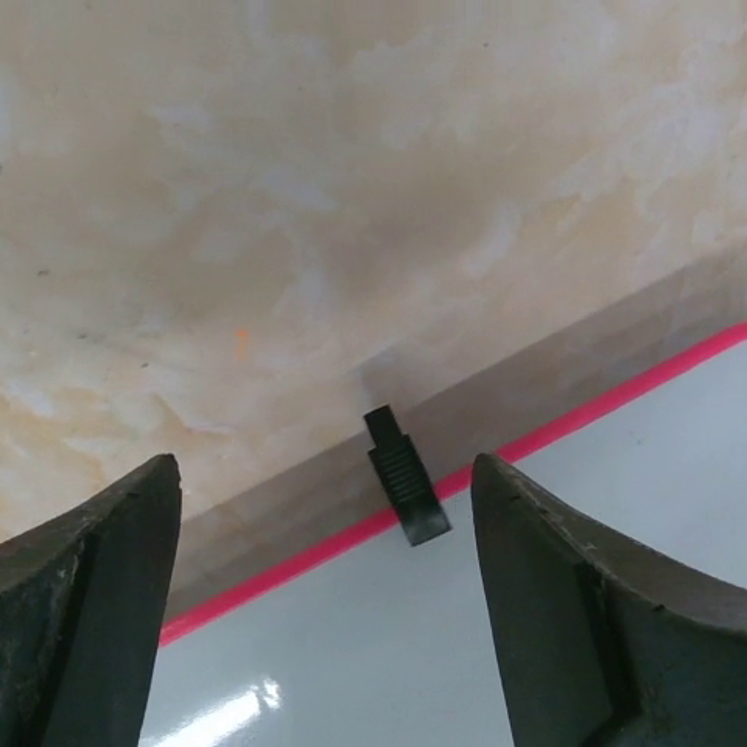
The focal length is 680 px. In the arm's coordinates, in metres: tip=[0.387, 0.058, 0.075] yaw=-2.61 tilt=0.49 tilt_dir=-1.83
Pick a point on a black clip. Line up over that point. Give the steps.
Black clip: at (400, 470)
Where the gripper would land: (258, 356)
Error right in the picture ≈ 0.033 m
Error up in the picture ≈ -0.029 m
Picture right, in the arm's axes = (cos(yaw), sin(yaw)) = (cos(-2.61), sin(-2.61)) = (-0.862, -0.507)
Picture up, in the arm's axes = (-sin(yaw), cos(yaw)) = (0.507, -0.862)
Move = error right × picture right + error up × picture up = 0.033 × (-0.862, -0.507) + (-0.029) × (0.507, -0.862) = (-0.043, 0.008) m
New position = tip + move = (0.387, 0.058) + (-0.043, 0.008) = (0.344, 0.066) m
Distance to move = √((-0.043)² + 0.008²) = 0.044 m
Lined up to begin with (within 0.02 m)? 0.044 ≥ 0.02, so no
